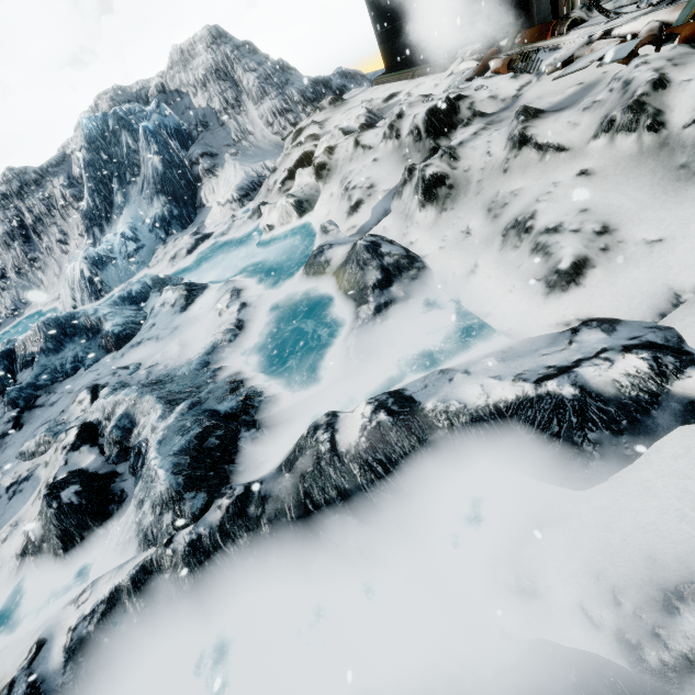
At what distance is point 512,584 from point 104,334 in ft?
30.1

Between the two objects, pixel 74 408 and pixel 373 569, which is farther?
pixel 74 408

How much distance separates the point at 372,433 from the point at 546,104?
5958 mm

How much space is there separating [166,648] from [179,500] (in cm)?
121

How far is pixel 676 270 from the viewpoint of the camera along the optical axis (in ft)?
10.2

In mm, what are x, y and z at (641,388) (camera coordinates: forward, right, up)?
(2555, 2146, -296)

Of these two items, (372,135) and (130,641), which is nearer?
(130,641)

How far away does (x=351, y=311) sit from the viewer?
17.3 feet

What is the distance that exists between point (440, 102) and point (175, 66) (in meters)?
17.0

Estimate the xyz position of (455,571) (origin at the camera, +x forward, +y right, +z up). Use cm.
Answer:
(264, 81, -169)

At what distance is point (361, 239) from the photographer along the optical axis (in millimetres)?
5498

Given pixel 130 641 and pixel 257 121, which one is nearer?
pixel 130 641

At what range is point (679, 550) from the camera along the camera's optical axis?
2.05 meters

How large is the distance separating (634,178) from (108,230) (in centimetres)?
1828

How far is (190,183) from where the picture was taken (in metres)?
15.2

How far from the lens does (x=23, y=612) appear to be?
4.20 metres

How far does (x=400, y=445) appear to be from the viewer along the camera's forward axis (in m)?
3.17

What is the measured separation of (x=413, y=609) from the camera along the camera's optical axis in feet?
8.51

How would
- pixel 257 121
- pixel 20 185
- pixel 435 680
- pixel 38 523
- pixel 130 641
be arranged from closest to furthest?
pixel 435 680, pixel 130 641, pixel 38 523, pixel 257 121, pixel 20 185

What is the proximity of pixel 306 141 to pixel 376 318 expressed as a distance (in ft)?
31.3

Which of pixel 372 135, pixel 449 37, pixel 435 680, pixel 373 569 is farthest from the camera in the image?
pixel 449 37

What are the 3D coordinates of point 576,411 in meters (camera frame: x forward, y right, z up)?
(2.64, 1.73, -0.48)

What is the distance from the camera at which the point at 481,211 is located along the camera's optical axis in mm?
4897
